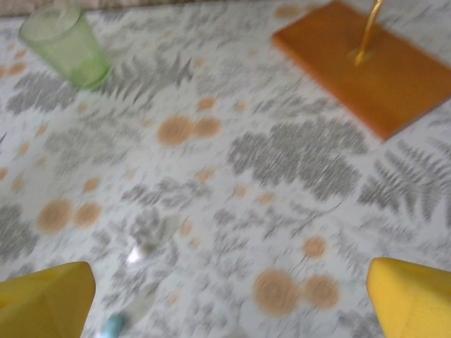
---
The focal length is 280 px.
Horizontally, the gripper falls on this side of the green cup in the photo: right
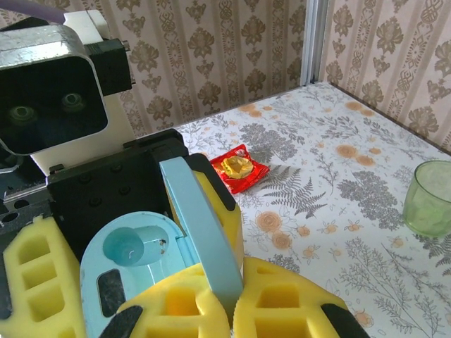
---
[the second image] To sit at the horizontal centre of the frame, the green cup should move left.
